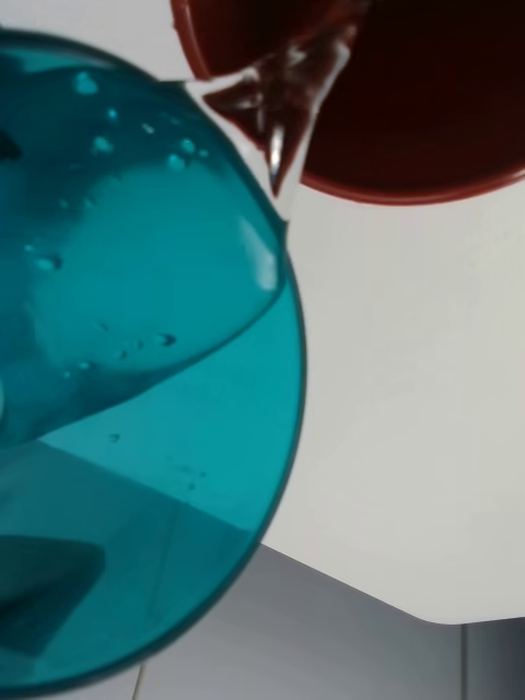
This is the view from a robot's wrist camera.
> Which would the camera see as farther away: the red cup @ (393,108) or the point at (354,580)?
the point at (354,580)
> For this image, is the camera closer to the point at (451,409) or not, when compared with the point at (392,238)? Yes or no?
no
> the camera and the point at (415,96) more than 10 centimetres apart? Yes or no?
yes
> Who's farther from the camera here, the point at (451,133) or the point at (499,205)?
the point at (499,205)
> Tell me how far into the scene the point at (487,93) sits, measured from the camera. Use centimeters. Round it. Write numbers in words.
fourteen centimetres
